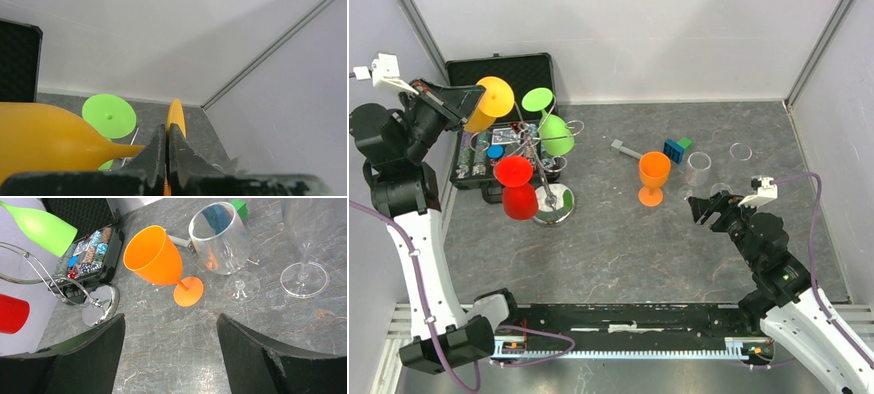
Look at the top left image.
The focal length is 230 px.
Quick one: depth of point (302, 14)? Measure in mm.
899 millimetres
Distance of point (292, 2) from the lens? Measure in mm.
821 millimetres
distance from camera to point (13, 167)? Measure in mm.
127 millimetres
Which is farther out, point (265, 59) or point (327, 40)?
Point (265, 59)
